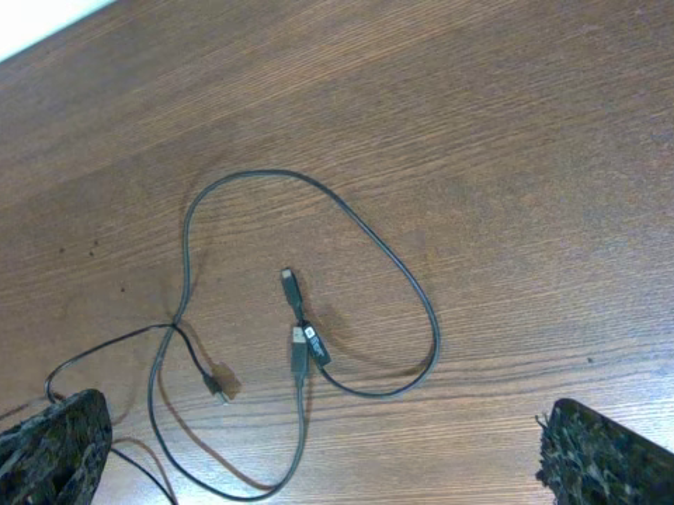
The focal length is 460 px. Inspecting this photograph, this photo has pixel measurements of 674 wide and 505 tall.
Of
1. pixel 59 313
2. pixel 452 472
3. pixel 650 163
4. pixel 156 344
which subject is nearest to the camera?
pixel 650 163

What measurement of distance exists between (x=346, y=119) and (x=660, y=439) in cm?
31.9

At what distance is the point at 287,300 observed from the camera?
15.21 inches

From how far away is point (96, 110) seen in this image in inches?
17.43

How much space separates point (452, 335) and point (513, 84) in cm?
18.9

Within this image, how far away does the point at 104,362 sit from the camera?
0.45 m

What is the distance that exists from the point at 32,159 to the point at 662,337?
22.90 inches

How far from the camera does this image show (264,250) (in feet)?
1.28

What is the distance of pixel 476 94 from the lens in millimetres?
335

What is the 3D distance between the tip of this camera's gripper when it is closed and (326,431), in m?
0.31

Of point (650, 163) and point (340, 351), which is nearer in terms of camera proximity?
point (650, 163)

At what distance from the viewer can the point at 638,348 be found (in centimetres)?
30.9

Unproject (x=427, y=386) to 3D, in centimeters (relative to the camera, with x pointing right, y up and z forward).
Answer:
(7.0, -10.3, 35.3)

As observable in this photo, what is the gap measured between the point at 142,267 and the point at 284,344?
0.525ft

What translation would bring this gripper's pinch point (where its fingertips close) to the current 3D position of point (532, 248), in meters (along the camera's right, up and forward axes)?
(0.141, 0.037, 0.232)

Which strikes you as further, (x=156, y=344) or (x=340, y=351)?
(x=156, y=344)

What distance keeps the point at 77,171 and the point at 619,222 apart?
1.568 feet

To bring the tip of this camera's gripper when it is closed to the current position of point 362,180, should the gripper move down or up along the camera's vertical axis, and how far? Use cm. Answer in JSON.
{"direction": "up", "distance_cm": 9.2}

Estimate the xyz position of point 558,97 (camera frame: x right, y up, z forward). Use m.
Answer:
(0.155, 0.109, 0.319)

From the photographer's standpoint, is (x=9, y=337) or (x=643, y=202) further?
(x=9, y=337)

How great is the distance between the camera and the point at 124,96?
432 mm

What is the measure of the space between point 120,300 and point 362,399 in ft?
0.83

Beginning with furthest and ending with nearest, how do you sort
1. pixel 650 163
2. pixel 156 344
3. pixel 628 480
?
pixel 156 344 > pixel 650 163 > pixel 628 480

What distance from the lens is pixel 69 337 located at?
0.46 meters

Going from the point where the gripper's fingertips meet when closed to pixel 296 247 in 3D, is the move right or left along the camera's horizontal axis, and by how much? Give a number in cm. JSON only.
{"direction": "left", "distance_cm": 3.2}

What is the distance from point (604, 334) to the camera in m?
0.32

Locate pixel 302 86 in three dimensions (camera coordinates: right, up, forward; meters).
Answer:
(-0.029, 0.138, 0.376)
